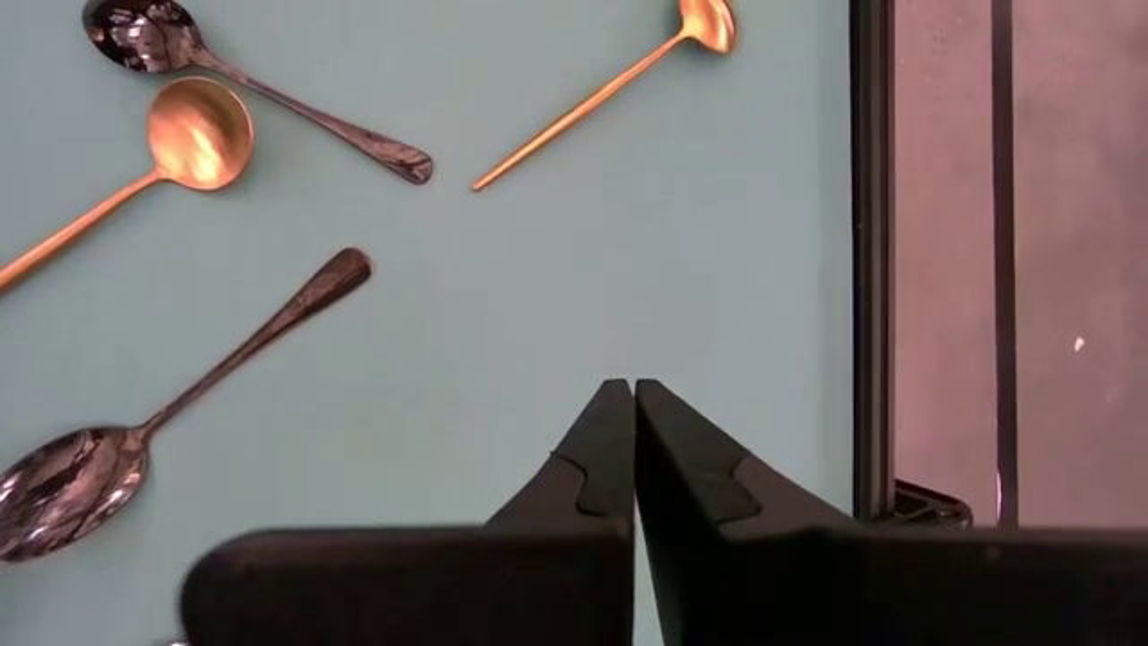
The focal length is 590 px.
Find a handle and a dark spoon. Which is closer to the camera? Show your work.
Handle: pixel (345, 271), depth ≈ 30.4 cm
Dark spoon: pixel (140, 29), depth ≈ 27.3 cm
Comparison: 27.3 < 30.4
Answer: dark spoon
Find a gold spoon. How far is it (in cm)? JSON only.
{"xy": [707, 33], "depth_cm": 35.2}
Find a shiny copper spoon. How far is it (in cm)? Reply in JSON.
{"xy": [74, 483], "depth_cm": 25.8}
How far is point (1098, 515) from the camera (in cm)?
159.2
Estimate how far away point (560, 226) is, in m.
0.337
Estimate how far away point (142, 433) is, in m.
0.276
